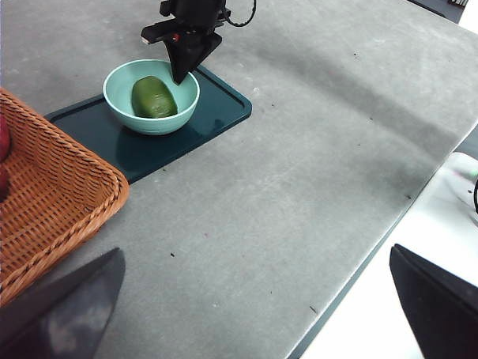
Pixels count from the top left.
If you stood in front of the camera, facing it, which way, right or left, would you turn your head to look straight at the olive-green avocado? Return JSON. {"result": "right"}
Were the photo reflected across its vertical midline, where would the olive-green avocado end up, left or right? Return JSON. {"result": "right"}
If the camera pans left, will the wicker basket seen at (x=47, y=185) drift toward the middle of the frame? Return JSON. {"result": "yes"}
